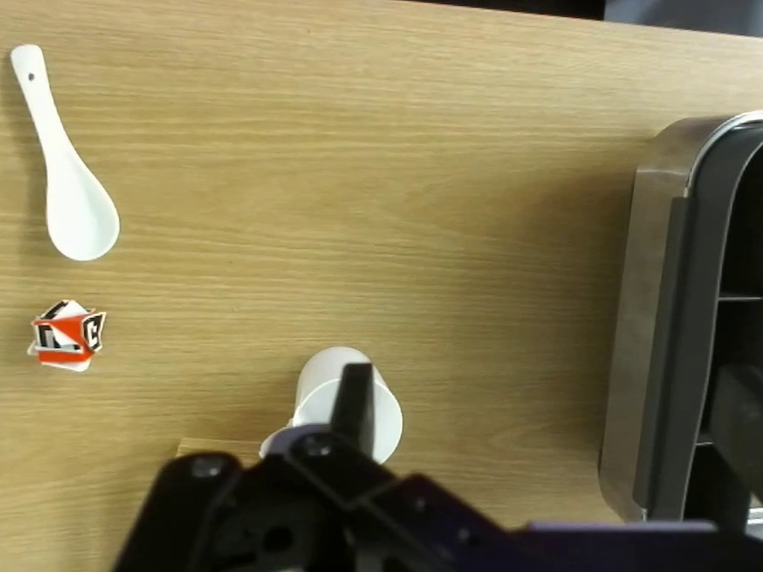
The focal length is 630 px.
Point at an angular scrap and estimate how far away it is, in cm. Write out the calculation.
Position in the image: (68, 336)
Opposite edges: (62, 369), (71, 300)
Span in the image = sqrt((71 - 62)**2 + (369 - 300)**2) = 70 px
Physical span ~ 4.7 cm
Distance from the camera = focal length * physical span / span in the image = 630 * 4.7 / 70 = 42.3 cm
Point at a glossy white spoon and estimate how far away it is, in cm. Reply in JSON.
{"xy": [82, 209], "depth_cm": 42.0}
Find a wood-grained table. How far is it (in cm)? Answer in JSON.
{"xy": [397, 215], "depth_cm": 46.9}
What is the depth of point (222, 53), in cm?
42.1
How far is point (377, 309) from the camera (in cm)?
48.3
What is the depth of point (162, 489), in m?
0.102
